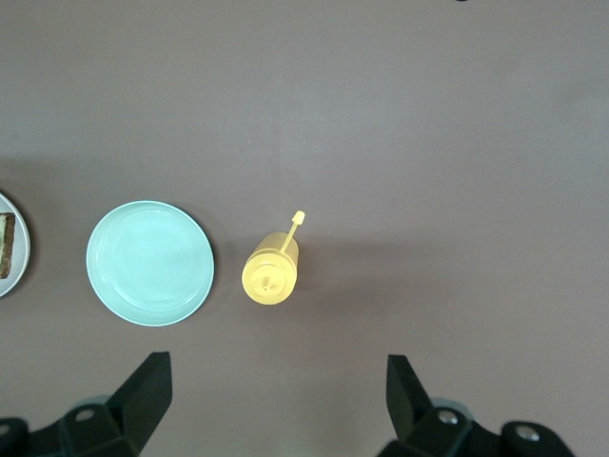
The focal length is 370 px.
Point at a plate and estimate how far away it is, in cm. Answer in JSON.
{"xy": [148, 252], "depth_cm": 57.9}
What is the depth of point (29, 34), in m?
0.543
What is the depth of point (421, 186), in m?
0.567
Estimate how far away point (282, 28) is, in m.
0.538
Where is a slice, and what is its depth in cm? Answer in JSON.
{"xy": [7, 218], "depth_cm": 56.7}
